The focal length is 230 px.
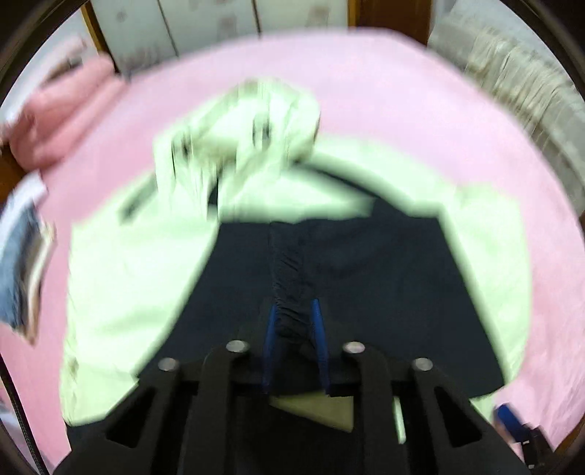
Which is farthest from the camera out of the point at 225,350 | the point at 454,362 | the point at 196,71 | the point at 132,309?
the point at 196,71

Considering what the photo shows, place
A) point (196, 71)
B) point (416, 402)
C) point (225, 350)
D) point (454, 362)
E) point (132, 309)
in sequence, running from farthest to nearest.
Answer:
point (196, 71) → point (132, 309) → point (454, 362) → point (225, 350) → point (416, 402)

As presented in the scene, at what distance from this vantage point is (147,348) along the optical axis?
0.188 m

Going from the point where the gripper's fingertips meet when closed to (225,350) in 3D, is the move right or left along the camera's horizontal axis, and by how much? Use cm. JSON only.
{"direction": "left", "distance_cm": 2.5}

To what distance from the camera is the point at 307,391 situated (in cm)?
15.2

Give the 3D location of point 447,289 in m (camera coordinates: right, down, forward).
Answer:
(0.167, 0.047, 0.198)

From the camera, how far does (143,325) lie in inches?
7.93

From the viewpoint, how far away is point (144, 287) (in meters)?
0.222

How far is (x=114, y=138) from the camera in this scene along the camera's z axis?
35.0 cm

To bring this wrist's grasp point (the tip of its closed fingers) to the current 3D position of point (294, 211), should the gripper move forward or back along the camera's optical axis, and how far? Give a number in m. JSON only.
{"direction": "forward", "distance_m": 0.134}

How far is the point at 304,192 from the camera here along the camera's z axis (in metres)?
0.276

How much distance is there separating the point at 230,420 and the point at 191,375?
28 mm

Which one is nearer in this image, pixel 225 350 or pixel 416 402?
pixel 416 402

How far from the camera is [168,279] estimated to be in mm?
225

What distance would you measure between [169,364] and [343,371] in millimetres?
63

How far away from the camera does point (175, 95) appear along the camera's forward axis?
39.3cm

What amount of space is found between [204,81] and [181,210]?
1.242 feet

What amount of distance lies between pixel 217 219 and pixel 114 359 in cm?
22.2

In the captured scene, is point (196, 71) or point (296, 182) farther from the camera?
point (196, 71)

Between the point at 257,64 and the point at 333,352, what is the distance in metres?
0.597

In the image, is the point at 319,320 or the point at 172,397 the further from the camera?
the point at 319,320

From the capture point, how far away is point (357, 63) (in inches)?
14.58

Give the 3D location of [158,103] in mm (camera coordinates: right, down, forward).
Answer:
(-318, -339, 389)

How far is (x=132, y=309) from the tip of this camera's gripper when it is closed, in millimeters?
209

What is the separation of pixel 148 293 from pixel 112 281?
75 millimetres

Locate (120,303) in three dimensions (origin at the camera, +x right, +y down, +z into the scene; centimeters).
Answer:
(-21.4, 7.2, 21.5)

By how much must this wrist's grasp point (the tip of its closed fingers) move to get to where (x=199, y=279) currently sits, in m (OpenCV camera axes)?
(-0.100, 0.001, 0.099)
